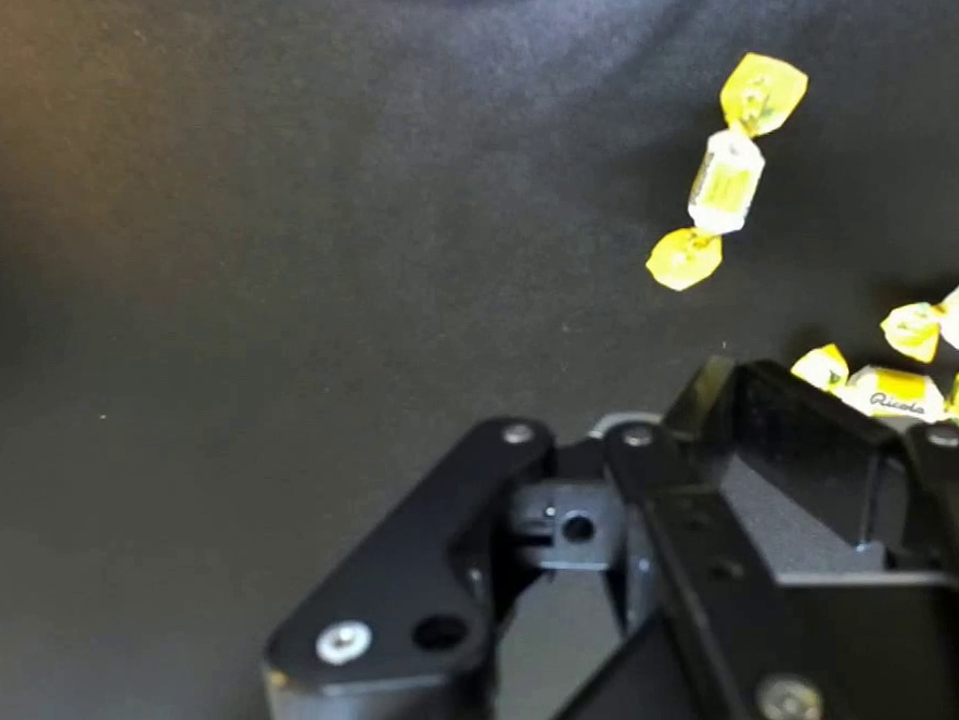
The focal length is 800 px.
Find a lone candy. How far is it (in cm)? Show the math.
Position in the image: (728, 181)
Edge pixels: (672, 288), (777, 60)
Apparent size = √((777 - 672)² + (288 - 60)²) = 251 px
Physical size ≈ 6.3 cm
Depth = focal length × physical size / apparent size = 800 × 6.3 / 251 = 20.1 cm
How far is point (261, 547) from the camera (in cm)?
27.1
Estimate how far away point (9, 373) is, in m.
0.26
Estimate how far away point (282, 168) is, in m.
0.22
